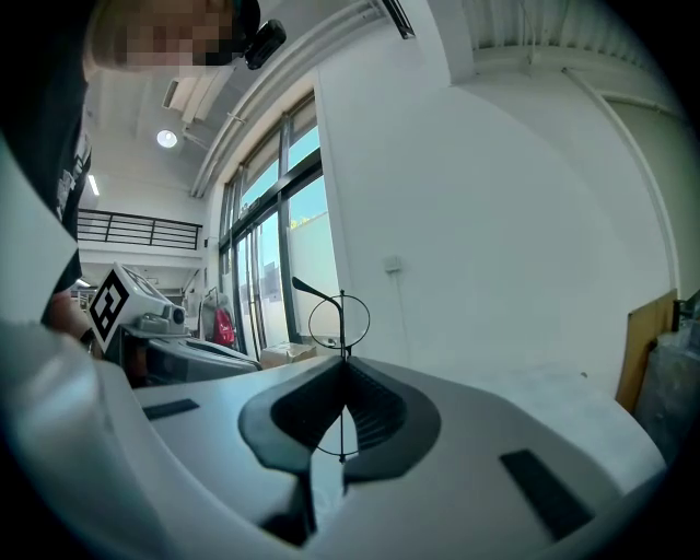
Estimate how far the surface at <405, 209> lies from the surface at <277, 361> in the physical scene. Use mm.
Approximately 1433mm
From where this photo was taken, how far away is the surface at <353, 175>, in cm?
Approximately 102.6cm
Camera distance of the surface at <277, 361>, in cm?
Approximately 119.5cm
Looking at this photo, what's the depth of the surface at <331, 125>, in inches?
Approximately 46.7in
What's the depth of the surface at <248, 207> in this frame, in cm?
Approximately 227.5cm
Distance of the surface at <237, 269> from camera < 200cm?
No
